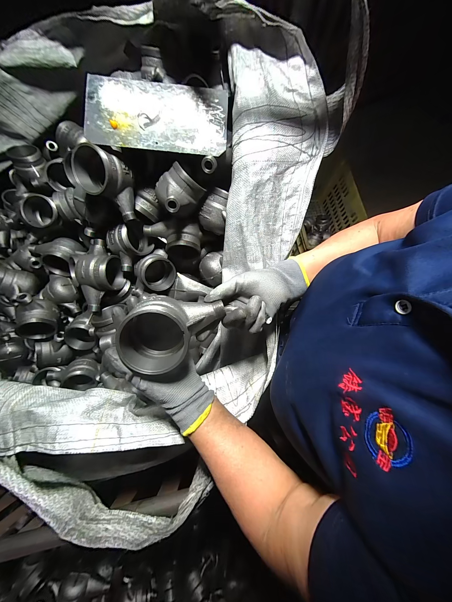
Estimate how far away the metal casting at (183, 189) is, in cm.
41.0
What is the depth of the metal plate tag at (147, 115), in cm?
36.3
